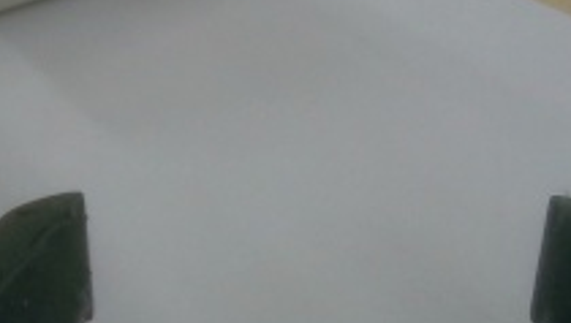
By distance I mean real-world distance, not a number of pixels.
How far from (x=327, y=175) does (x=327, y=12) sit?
0.451 ft

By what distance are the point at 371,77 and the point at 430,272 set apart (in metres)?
0.124

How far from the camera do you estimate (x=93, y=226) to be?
0.234m

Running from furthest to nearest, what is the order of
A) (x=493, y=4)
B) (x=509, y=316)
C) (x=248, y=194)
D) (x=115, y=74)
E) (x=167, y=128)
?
(x=493, y=4) > (x=115, y=74) > (x=167, y=128) > (x=248, y=194) > (x=509, y=316)

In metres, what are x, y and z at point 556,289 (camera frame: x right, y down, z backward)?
(0.042, 0.020, -0.093)

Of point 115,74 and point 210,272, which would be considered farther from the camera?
point 115,74

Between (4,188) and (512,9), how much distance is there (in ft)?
1.010

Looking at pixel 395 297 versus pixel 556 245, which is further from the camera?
pixel 395 297

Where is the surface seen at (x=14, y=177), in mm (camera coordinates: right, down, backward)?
(-117, 7, -249)

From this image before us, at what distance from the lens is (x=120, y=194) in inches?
9.72

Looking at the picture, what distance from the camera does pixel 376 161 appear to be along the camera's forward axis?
269 mm

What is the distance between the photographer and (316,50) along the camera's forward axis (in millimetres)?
330

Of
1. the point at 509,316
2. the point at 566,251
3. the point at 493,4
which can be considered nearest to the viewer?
the point at 566,251

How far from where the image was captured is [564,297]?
3.57 inches

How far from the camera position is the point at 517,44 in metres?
0.346

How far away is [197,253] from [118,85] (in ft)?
0.376

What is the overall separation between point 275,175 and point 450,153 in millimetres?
82

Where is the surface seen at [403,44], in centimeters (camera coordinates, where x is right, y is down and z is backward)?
(6.6, -6.6, -34.0)

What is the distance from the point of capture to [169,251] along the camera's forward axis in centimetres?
22.7

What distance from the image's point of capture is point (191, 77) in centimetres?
30.7

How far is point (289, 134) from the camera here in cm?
27.9

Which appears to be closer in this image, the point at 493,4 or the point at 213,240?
the point at 213,240

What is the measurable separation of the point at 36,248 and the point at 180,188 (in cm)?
17.4
